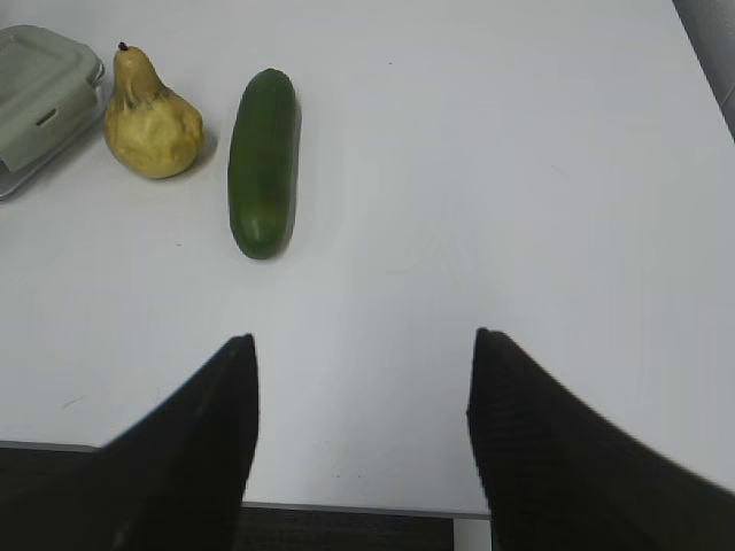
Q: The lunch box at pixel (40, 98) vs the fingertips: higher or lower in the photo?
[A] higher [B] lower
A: A
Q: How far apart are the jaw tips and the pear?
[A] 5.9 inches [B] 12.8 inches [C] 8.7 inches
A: B
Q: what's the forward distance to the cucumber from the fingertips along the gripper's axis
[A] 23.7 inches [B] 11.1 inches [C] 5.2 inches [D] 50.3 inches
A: B
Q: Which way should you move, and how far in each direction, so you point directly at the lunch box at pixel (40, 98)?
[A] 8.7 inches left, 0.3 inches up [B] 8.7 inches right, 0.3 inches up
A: A
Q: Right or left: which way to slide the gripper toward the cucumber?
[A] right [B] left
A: B
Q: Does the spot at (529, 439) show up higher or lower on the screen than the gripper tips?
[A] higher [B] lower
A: B
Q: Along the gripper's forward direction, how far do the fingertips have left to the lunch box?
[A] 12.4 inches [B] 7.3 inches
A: A
